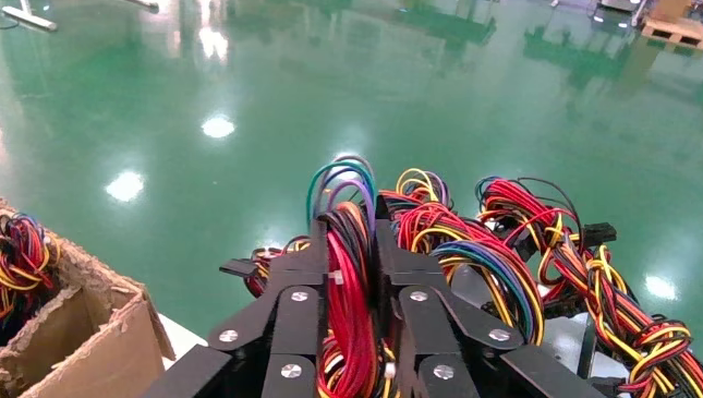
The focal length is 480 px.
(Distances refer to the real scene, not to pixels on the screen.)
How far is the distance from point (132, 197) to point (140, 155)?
31.6 cm

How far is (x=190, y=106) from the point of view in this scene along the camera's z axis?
2.526m

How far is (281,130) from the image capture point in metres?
2.478

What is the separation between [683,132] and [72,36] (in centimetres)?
405.7

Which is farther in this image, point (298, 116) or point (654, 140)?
point (654, 140)

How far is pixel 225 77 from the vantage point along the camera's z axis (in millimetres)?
2865

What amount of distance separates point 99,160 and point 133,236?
1.741 feet

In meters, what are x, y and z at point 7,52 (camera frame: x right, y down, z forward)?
(-2.021, -0.859, 2.694)

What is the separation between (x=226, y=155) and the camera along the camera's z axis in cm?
221.1

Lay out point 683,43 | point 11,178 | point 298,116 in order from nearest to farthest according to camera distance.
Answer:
1. point 11,178
2. point 298,116
3. point 683,43

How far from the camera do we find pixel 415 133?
2.736 meters

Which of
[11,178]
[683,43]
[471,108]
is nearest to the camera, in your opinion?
[11,178]

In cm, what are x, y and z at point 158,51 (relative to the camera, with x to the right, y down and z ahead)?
(-123.6, -93.9, 301.7)

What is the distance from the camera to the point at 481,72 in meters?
3.625

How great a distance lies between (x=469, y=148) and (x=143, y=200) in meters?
1.733

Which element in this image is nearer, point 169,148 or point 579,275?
point 579,275

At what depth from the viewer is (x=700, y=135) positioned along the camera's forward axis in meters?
3.313

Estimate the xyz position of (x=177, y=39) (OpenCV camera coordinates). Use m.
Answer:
(-1.186, -1.077, 3.213)

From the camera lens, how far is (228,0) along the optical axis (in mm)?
4054

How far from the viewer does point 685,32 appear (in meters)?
4.940

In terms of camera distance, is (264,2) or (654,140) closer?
(654,140)

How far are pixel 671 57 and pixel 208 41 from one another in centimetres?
402.3

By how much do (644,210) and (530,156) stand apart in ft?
2.062
